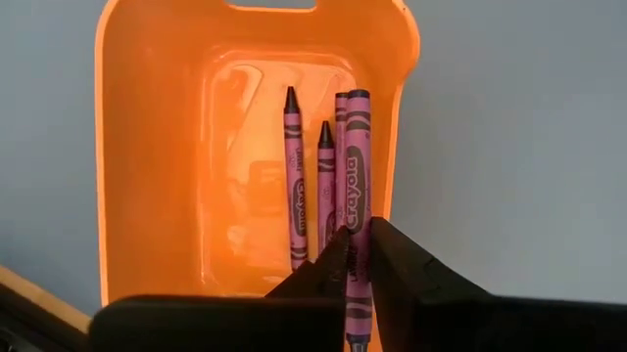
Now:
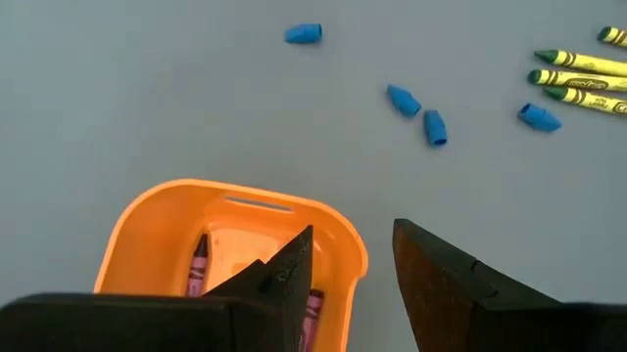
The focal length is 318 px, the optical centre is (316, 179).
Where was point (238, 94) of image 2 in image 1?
out of view
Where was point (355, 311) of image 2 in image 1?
[398, 139]
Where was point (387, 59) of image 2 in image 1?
out of view
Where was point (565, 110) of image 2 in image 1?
out of view
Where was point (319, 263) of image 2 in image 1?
[354, 87]
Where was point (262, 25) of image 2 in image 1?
out of view
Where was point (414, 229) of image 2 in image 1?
on the gripper
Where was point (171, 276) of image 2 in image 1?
[190, 119]
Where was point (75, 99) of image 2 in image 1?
out of view
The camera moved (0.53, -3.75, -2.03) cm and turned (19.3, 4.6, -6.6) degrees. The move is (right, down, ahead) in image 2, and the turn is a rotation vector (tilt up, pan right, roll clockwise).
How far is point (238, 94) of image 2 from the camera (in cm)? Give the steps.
In image 1: out of view, so can't triangulate
Depth: about 20.4 cm
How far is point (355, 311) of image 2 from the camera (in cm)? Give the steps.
In image 1: (398, 139)
Lens distortion: small
Corrected for the turn = (398, 139) rotated by (-19.3, -4.6, 6.6) degrees = (370, 255)
Shift in y = 255 - 311 = -56 px
Pixels from centre = 255 - 179 = 76 px
Depth = (focal length * move down - pixels from centre * move ahead) / shift = (318 * (-3.75) - 76 * (-2.03)) / (-56) = (-1192.5 - (-154.28)) / (-56) = -1038.22 / (-56) = 18.5 cm
